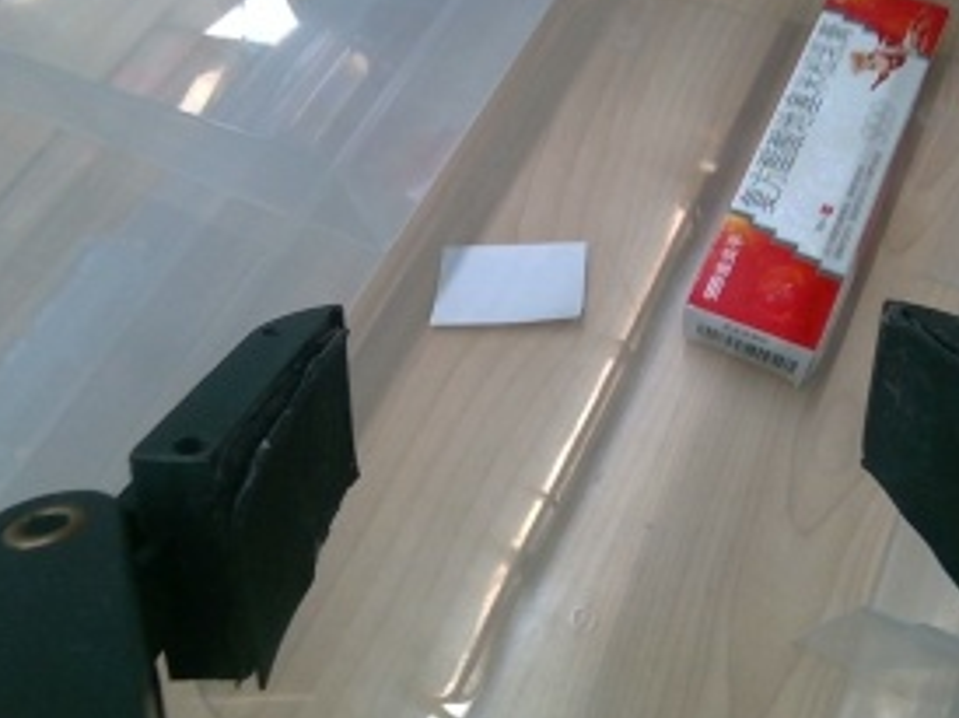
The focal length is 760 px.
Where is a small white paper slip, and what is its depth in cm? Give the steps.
Pixel: (509, 281)
Endpoints: (439, 283), (582, 283)
Span in the image = 582 - 439 = 143 px
Real span: about 5.0 cm
Depth = focal length * real span / span in the image = 760 * 5.0 / 143 = 26.6 cm
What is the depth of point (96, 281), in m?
0.29
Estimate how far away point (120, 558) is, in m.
0.06
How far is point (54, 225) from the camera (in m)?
0.31
